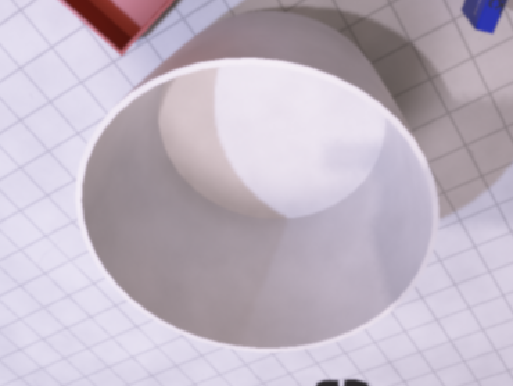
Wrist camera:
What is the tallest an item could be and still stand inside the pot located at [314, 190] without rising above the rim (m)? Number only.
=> 0.08
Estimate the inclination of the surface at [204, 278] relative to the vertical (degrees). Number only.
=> 7
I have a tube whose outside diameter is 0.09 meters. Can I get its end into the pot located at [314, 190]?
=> yes
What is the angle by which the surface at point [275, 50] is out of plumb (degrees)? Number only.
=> 5
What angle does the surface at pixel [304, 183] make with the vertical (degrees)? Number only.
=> 90
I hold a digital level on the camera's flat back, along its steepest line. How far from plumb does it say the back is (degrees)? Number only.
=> 55
